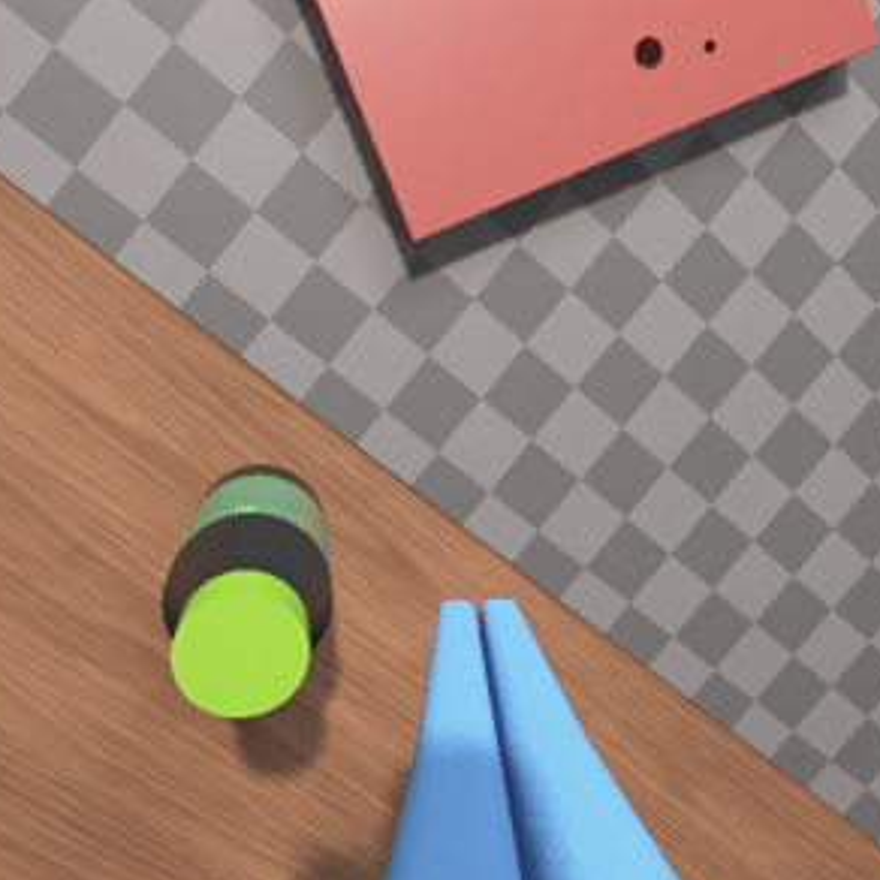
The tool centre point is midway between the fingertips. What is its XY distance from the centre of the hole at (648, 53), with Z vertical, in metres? 0.150
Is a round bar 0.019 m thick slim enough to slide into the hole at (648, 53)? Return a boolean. False
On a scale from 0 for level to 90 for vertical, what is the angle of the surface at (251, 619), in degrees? 0
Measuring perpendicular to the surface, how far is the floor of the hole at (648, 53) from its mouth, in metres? 0.009
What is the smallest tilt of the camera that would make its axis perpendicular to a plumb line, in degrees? 75
